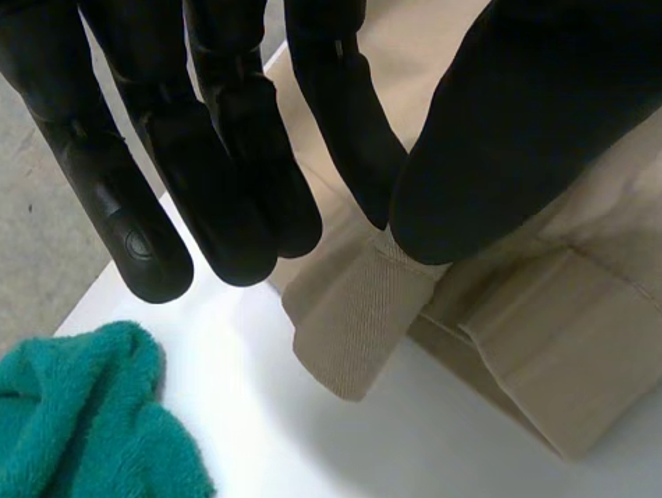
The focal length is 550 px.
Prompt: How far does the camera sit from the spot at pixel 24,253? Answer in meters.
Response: The spot at pixel 24,253 sits about 0.566 m away.

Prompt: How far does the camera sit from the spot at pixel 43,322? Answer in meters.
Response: The spot at pixel 43,322 sits about 0.583 m away.

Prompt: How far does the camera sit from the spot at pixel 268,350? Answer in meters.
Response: The spot at pixel 268,350 sits about 0.242 m away.

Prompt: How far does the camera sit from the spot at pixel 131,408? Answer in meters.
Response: The spot at pixel 131,408 sits about 0.255 m away.

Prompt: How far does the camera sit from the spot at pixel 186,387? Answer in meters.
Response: The spot at pixel 186,387 sits about 0.271 m away.

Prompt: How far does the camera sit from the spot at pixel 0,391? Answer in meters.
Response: The spot at pixel 0,391 sits about 0.298 m away.

